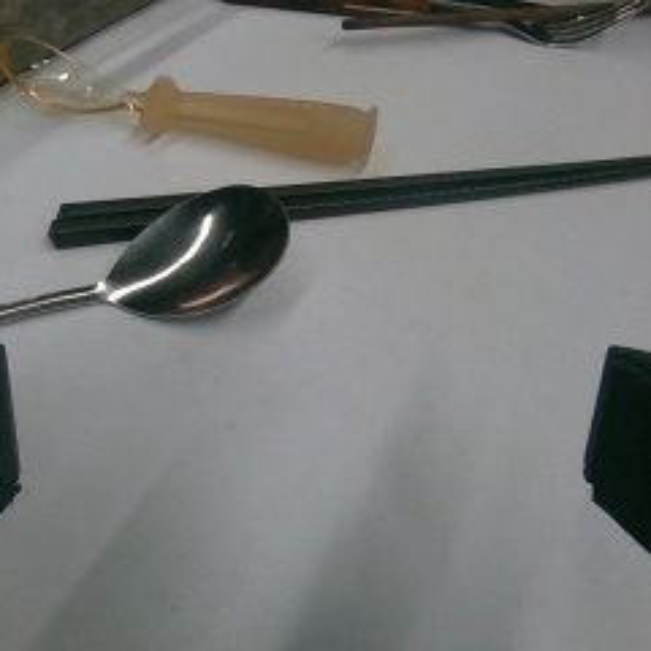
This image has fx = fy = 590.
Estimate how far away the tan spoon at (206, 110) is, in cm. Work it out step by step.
Actual size ≈ 12.9 cm
Edge pixels: (0, 67), (369, 144)
Size in pixels = sqrt((369 - 0)^2 + (144 - 67)^2) = 377 px
Distance from the camera = focal length * actual size / size in pixels = 590 * 12.9 / 377 = 20.2 cm
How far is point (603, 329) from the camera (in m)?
0.18
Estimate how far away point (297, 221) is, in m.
0.19
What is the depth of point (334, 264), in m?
0.18
